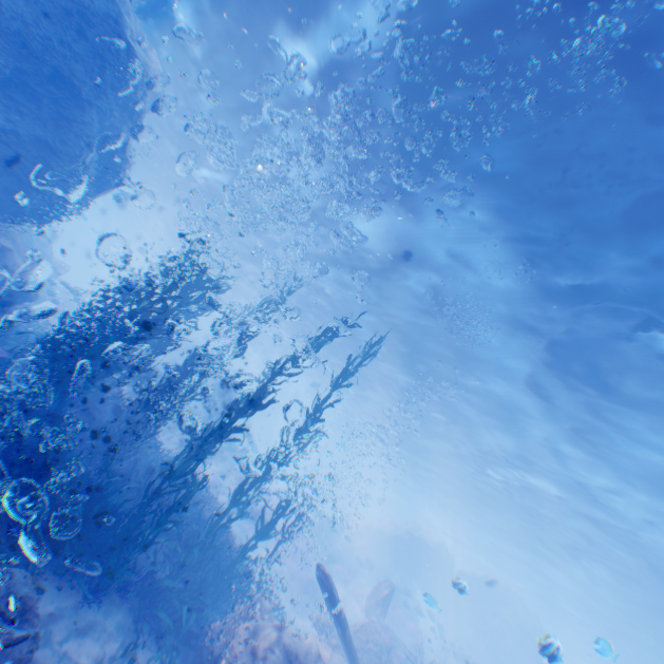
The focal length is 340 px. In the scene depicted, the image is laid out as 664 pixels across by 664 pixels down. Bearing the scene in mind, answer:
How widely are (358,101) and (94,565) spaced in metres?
13.4

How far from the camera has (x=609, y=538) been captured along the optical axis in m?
18.4

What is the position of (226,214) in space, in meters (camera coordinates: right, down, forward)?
(-6.94, -7.73, 22.25)

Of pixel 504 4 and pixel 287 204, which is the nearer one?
pixel 504 4

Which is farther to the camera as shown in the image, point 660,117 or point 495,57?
point 495,57

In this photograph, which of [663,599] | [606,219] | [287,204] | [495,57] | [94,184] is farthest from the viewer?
[663,599]

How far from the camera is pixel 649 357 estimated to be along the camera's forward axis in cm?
981

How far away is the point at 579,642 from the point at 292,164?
57608mm

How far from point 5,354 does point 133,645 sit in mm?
6812

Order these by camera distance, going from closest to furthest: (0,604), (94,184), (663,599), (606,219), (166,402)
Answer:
(0,604), (606,219), (166,402), (94,184), (663,599)

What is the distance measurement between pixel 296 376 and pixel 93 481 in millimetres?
32369

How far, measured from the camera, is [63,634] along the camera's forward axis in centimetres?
564

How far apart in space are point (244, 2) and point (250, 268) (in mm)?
16777

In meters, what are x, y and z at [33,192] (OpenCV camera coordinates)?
(-9.16, -4.28, 10.39)

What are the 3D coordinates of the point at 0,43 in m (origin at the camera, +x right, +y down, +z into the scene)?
(-8.15, -7.09, 8.31)

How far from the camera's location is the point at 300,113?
1219 cm

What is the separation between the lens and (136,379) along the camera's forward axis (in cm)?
2928

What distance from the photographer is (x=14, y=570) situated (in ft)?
14.8

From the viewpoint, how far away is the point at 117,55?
9710mm

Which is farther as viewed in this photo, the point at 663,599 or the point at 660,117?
the point at 663,599

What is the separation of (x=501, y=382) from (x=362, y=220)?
9502mm

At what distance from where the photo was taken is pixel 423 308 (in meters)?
15.3

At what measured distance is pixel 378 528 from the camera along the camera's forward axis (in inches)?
1168
